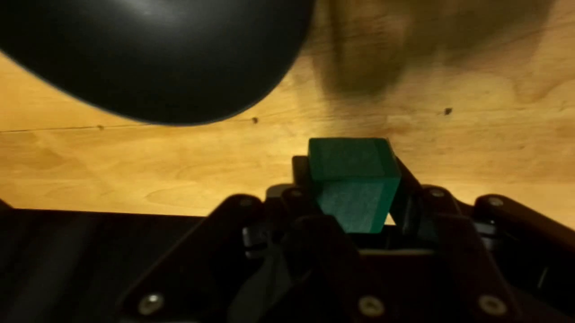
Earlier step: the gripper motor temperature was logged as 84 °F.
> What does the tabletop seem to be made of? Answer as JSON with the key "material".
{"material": "wood"}
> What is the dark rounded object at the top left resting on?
It is resting on a light wooden surface.
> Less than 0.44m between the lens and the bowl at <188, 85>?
yep
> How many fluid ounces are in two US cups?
16 fluid ounces
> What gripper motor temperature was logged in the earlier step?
84 °F
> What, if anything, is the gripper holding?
The gripper is holding a green block between its fingers.
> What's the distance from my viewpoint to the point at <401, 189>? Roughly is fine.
about 0.14m
